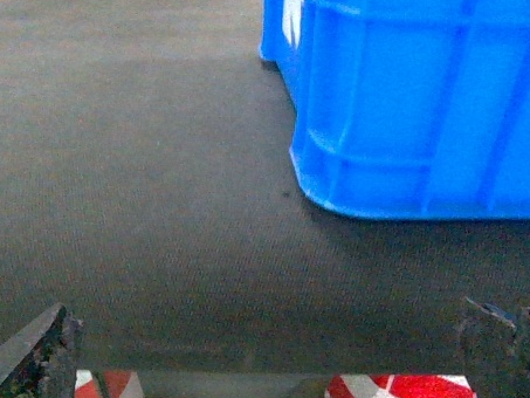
**What's the planar correction from the current tool axis to the blue crate at (433, 49)?
Options: 64 mm left; 36 mm down | 64 mm right; 36 mm up | 64 mm right; 36 mm down | 64 mm left; 36 mm up**
64 mm right; 36 mm up

**The blue crate at (433, 49) — how far ahead of the fingertips along the approach axis?
Options: 104 mm | 50 mm**
104 mm

